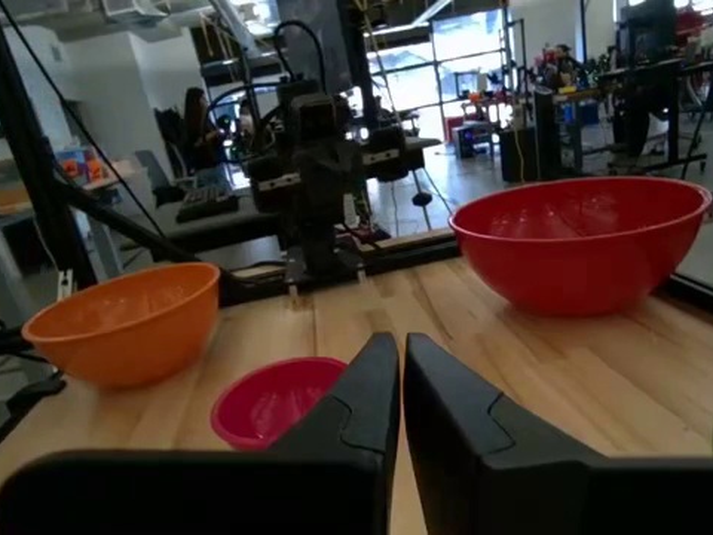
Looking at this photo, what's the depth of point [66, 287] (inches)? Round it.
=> 27 in
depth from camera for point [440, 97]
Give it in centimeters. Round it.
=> 494 cm
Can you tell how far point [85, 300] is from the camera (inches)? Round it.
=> 24 in
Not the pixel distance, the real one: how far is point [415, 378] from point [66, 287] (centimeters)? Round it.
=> 75 cm
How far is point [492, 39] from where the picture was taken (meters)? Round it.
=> 4.85 m
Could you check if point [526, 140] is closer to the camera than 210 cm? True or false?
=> False
